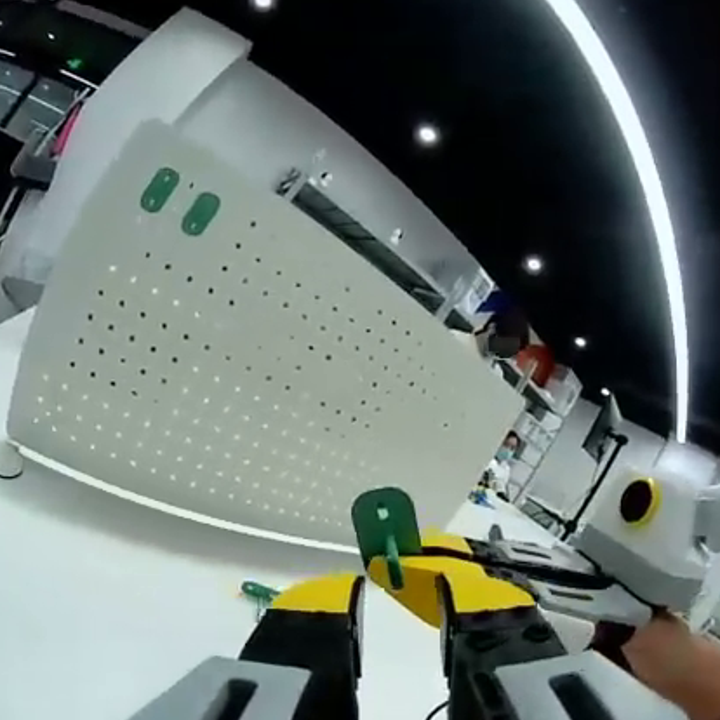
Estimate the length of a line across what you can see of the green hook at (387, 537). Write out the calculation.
Physical size ≈ 2.4 cm
Opposite edges: (359, 544), (418, 530)
Size in pixels = √((418 - 359)² + (544 - 530)²) = 61 px
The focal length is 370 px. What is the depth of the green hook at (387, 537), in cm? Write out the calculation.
Distance = focal length · physical size / size in pixels = 370 · 2.4 / 61 = 14.6 cm
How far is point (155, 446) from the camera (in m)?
0.339
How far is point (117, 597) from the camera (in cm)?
21.3
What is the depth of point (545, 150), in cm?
199.2
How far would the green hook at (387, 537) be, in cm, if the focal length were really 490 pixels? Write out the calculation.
Distance = focal length · physical size / size in pixels = 490 · 2.4 / 61 = 19.3 cm
